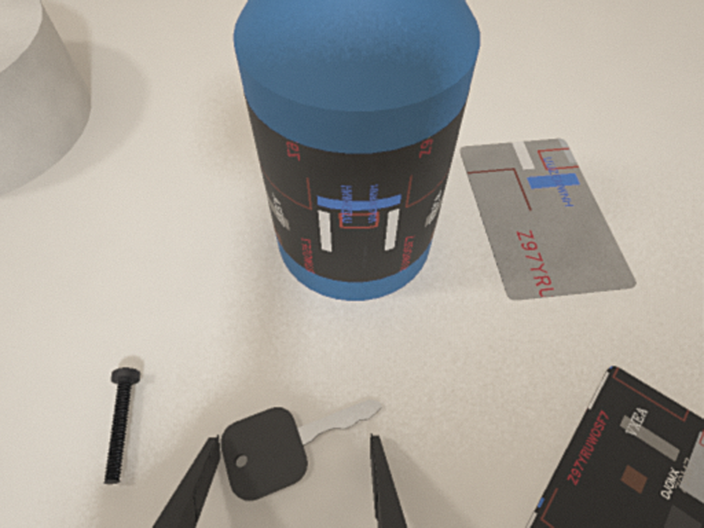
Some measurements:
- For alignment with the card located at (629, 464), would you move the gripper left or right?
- The card located at (629, 464) lies to the gripper's right.
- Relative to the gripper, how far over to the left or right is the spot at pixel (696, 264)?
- Measured left/right from the fingertips, the spot at pixel (696, 264) sits 6.4 inches to the right.
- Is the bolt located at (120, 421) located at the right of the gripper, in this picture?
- no
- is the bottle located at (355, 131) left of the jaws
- no
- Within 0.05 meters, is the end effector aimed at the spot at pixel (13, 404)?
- no
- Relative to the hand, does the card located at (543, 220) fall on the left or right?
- In the photo, the card located at (543, 220) is found to the right of the gripper.
